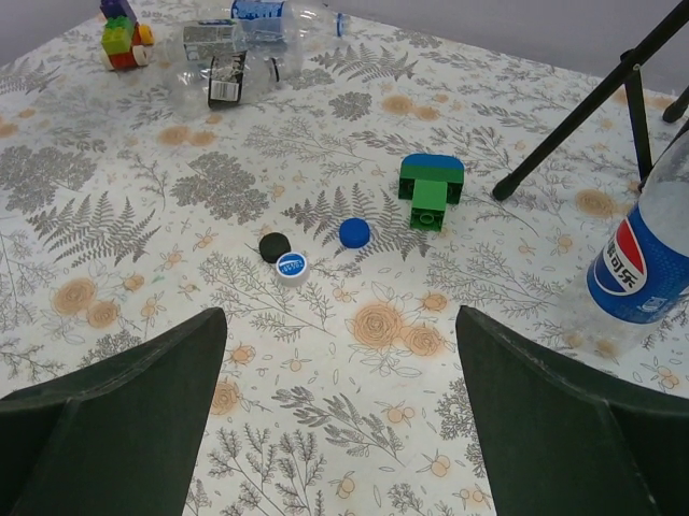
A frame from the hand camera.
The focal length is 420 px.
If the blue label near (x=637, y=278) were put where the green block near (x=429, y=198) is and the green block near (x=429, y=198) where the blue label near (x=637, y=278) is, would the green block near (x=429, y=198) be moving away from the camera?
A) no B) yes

A

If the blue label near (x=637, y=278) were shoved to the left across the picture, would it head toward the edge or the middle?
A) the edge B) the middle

B

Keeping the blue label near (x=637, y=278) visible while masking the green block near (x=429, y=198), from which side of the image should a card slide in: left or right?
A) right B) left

B

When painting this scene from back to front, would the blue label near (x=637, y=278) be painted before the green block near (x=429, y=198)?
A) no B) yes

A

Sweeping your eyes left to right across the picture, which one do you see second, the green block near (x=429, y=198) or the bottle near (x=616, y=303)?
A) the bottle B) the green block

A

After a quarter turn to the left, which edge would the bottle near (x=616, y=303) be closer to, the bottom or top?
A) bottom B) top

B

